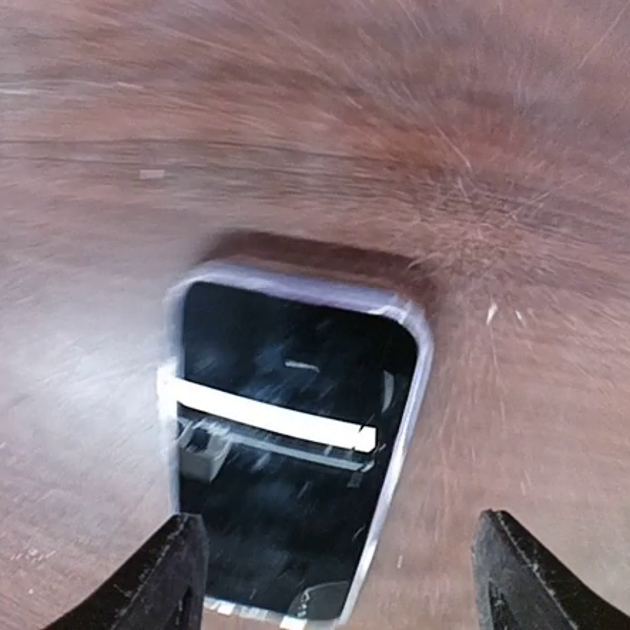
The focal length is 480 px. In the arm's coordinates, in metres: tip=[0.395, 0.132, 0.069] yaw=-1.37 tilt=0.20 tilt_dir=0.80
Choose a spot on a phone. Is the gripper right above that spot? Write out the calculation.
Phone: at (292, 379)
Spot straight below the gripper: (355, 429)
Error right in the picture ≈ -0.018 m
Error up in the picture ≈ 0.017 m
Picture right, in the arm's axes = (cos(yaw), sin(yaw)) = (cos(-1.37), sin(-1.37)) = (0.199, -0.980)
Picture up, in the arm's axes = (-sin(yaw), cos(yaw)) = (0.980, 0.199)
Move = error right × picture right + error up × picture up = -0.018 × (0.199, -0.980) + 0.017 × (0.980, 0.199) = (0.013, 0.021) m
Target = tip + move = (0.395, 0.132) + (0.013, 0.021) = (0.408, 0.153) m
Length of the move = √(0.013² + 0.021²) = 0.025 m
Lined up (within 0.02 m)? 0.025 ≥ 0.02, so no
